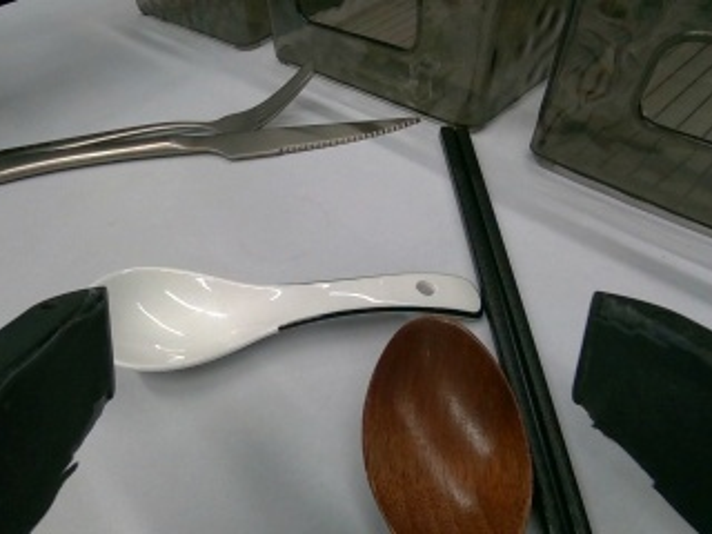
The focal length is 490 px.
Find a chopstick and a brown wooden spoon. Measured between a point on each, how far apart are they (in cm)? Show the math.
Chopstick: pixel (548, 452), depth ≈ 12.8 cm
Brown wooden spoon: pixel (446, 448), depth ≈ 12.7 cm
Difference in the image plane ≈ 2.8 cm
Depth difference = 12.8 - 12.7 = 0.1 cm
Straight-line distance = √(difference in the image plane² + depth difference²) = √(2.8² + 0.1²) = 2.8 cm
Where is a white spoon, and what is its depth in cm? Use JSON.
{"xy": [188, 317], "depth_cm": 16.3}
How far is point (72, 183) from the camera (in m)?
0.251
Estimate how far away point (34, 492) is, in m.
0.064
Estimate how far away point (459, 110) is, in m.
0.224
